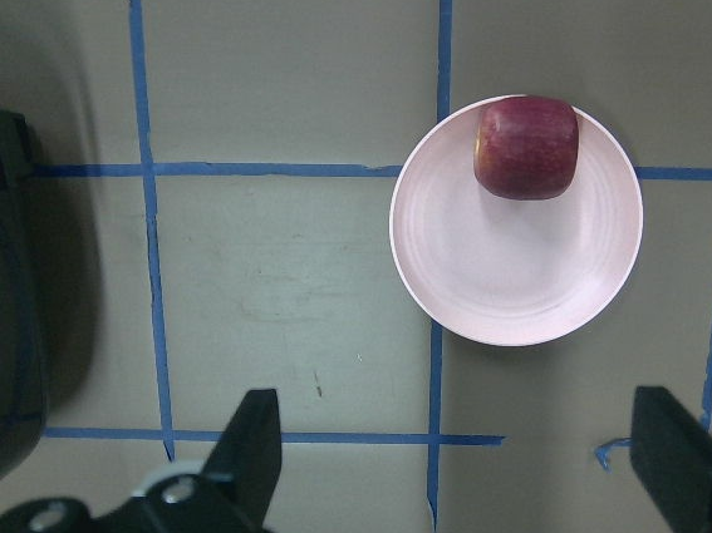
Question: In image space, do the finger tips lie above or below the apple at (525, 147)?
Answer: below

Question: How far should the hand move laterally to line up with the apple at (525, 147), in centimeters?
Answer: right by 5.8

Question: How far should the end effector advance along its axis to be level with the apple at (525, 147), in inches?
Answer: 9.9

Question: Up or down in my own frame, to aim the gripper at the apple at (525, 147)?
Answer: up

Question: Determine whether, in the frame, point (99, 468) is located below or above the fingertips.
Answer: below

